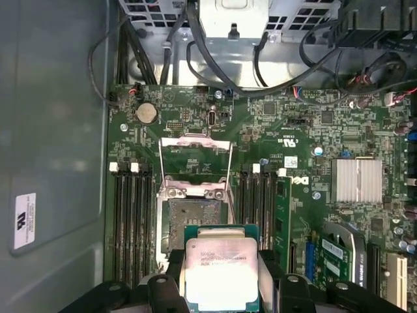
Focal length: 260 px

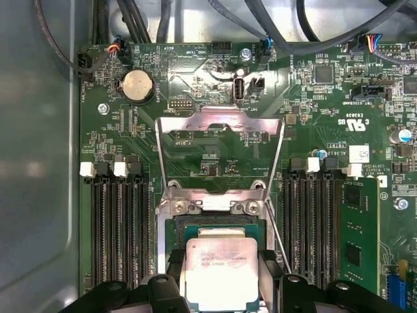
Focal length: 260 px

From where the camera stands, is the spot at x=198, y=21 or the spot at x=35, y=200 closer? The spot at x=35, y=200.
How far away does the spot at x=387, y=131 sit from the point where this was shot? 168 mm.
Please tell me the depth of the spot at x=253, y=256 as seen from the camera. 156 mm.
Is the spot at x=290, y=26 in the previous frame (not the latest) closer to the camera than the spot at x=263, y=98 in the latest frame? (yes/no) No.
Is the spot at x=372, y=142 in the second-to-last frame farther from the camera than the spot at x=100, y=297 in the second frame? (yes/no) Yes.
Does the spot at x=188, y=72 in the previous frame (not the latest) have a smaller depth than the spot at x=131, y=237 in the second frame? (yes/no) No.
